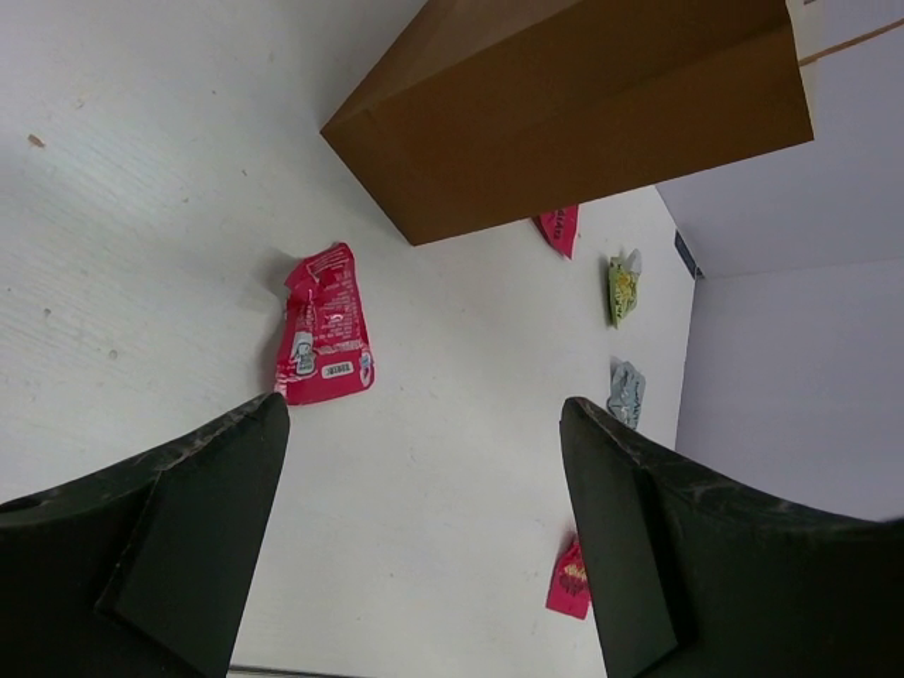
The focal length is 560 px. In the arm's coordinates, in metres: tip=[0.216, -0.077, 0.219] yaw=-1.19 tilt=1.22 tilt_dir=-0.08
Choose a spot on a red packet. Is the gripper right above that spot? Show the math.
Red packet: at (325, 360)
Spot straight below the gripper: (121, 405)
Error right in the image: about 0.113 m
Error up in the image: about 0.030 m
Image right, in the arm's axes = (cos(yaw), sin(yaw)) = (cos(-1.19), sin(-1.19)) = (0.372, -0.928)
Image up, in the arm's axes = (-sin(yaw), cos(yaw)) = (0.928, 0.372)
Move = error right * image right + error up * image up = 0.113 * (0.372, -0.928) + 0.030 * (0.928, 0.372) = (0.070, -0.094) m
New position = tip + move = (0.216, -0.077) + (0.070, -0.094) = (0.286, -0.171) m
Distance to move = sqrt(0.070^2 + (-0.094)^2) = 0.117 m
Lined up (within 0.02 m)? 0.117 >= 0.02, so no
